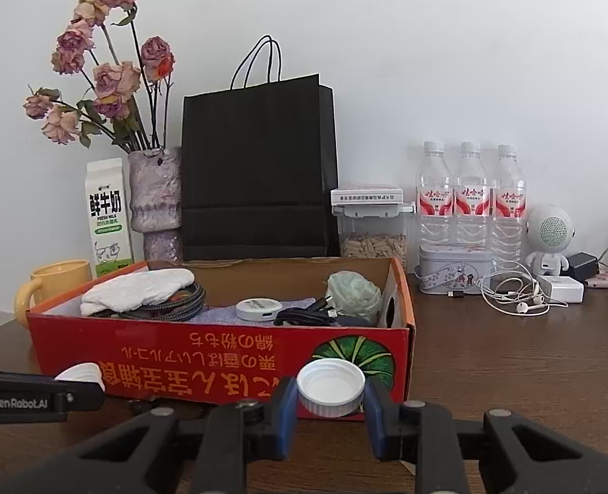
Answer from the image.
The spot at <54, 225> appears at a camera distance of 36 inches.
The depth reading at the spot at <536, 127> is 23 inches.
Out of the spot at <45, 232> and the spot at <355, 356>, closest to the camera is the spot at <355, 356>.
